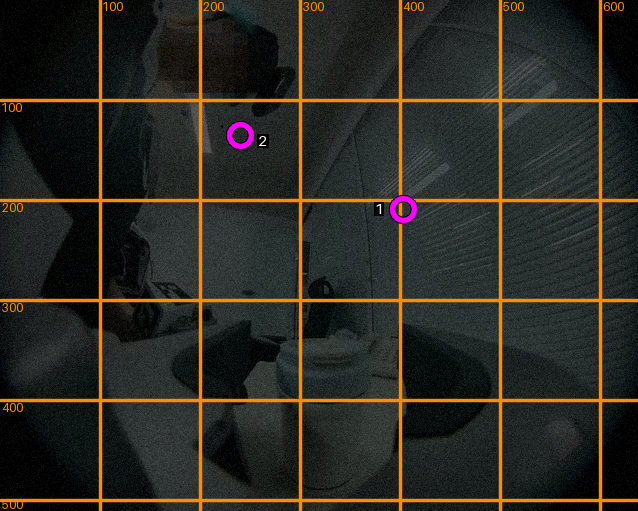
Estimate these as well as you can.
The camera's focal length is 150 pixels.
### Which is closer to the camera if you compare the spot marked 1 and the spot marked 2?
The spot marked 1, it seems.

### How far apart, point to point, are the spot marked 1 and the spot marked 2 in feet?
About 9.2 ft, straight-line.

